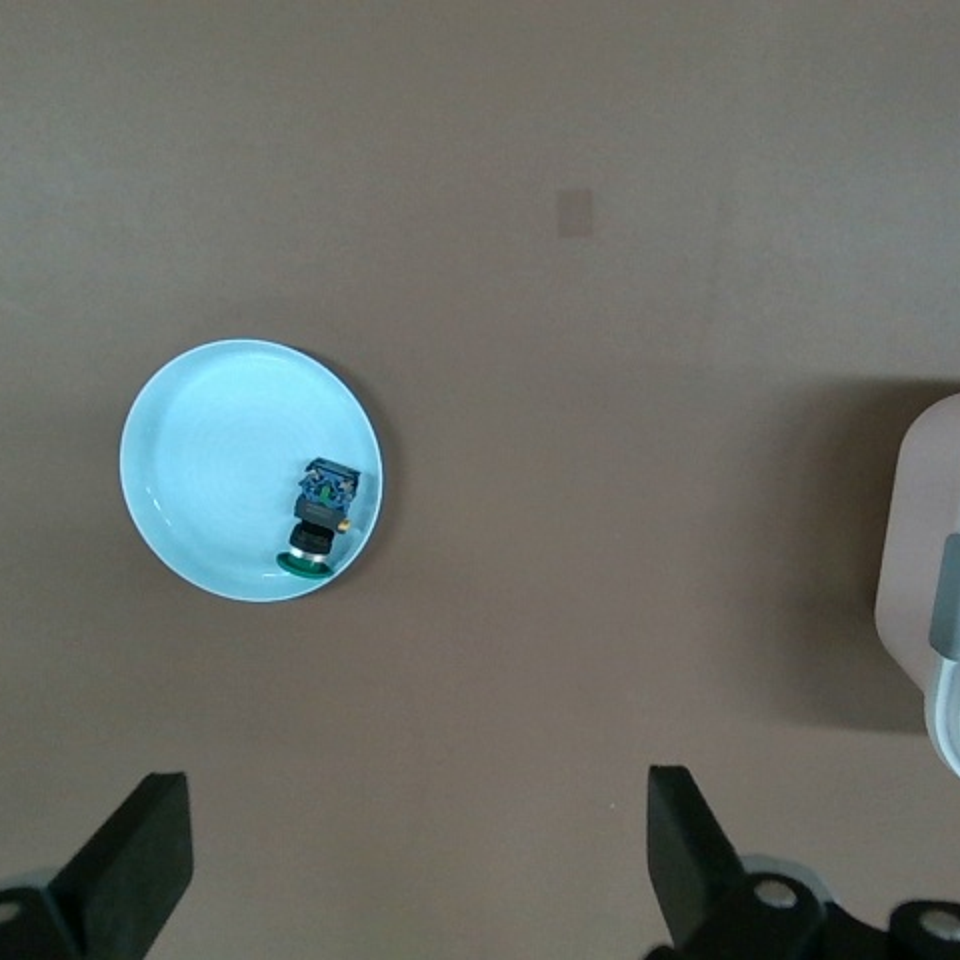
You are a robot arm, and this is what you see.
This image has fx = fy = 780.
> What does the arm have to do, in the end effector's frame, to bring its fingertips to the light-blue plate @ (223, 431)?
16.7cm left, 6.9cm up, 39.0cm forward
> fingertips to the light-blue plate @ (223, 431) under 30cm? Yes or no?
No
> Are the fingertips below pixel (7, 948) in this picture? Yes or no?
No
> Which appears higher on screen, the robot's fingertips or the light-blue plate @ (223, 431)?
The light-blue plate @ (223, 431)
